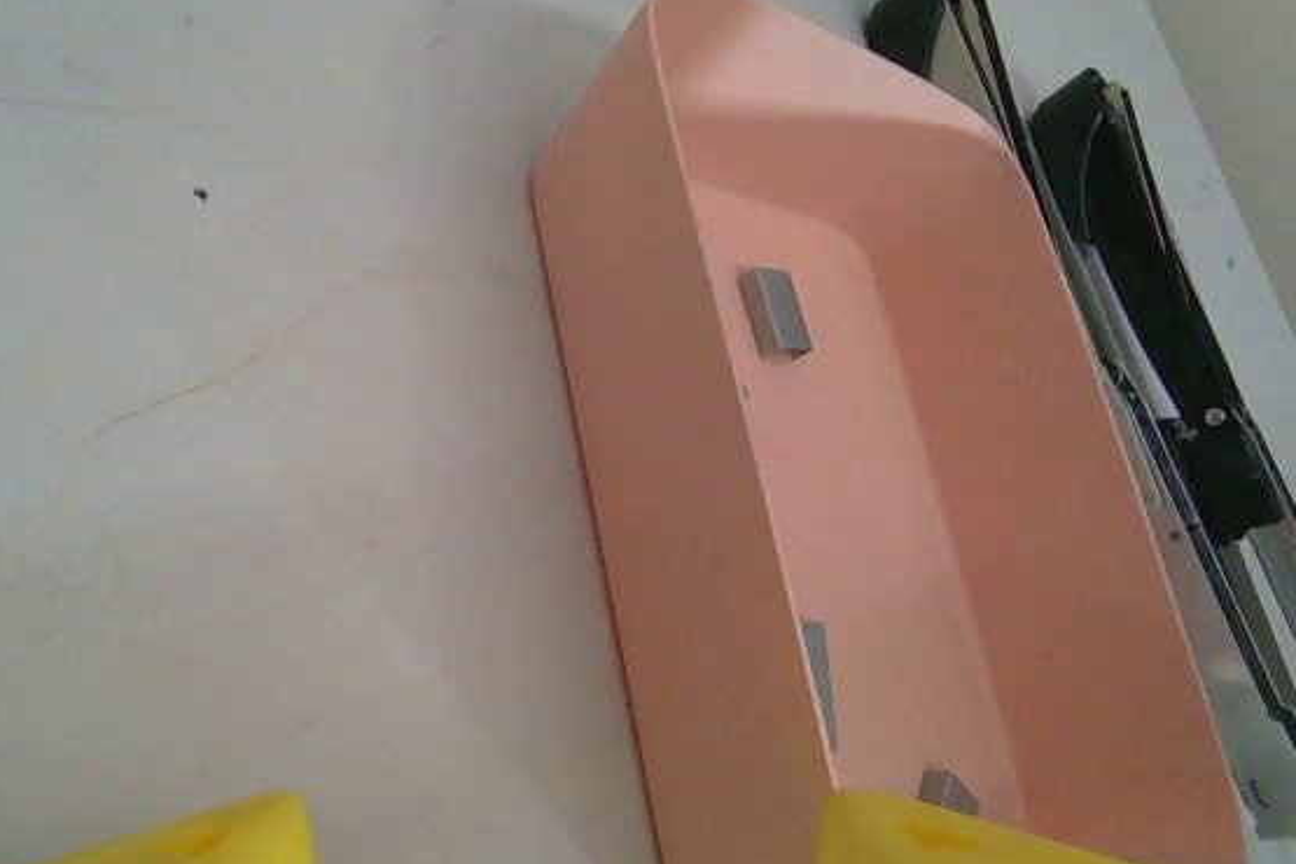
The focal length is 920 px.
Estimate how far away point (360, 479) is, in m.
0.139
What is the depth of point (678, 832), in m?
0.146
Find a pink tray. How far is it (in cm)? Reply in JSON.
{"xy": [914, 486], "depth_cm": 23.0}
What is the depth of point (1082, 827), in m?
0.206
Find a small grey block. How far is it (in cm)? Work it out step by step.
Position in the image: (769, 293)
Endpoints: (760, 268), (787, 352)
Size in the image = sqrt((787 - 760)^2 + (352 - 268)^2) = 88 px
Actual size: about 2.1 cm
Distance from the camera = focal length * actual size / size in the image = 920 * 2.1 / 88 = 22.0 cm
